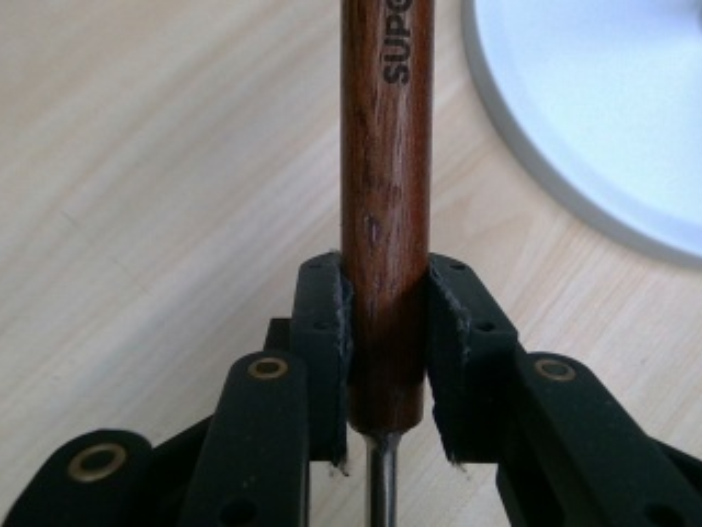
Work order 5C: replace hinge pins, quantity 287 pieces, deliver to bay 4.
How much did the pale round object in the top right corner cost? I can't tell its price from the photo.
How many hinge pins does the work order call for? 287 pieces
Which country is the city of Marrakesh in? Marrakesh is in Morocco.
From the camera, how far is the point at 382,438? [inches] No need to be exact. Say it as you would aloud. four inches
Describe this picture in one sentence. A black two-fingered gripper holds a brown wooden handle with a metal shaft above a light wood-grain surface, with part of a pale round object at the top right.
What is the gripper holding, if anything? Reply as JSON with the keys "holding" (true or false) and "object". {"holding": true, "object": "brown wooden handle"}
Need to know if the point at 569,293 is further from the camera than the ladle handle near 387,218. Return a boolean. true
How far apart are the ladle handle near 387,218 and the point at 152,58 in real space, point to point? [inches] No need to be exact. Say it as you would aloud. six inches
